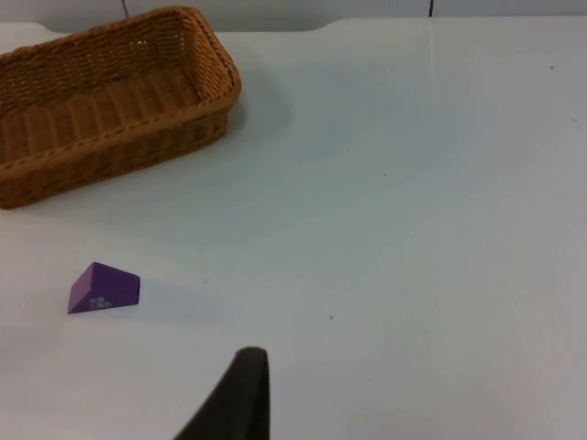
In reality, the purple block is 4 cm wide.
The true length of the purple block, not its pixel size, is 5 cm.
The purple block near 103,288 and the basket near 106,101 sit about 27 cm from each other.
The purple block is at a depth of 44 cm.
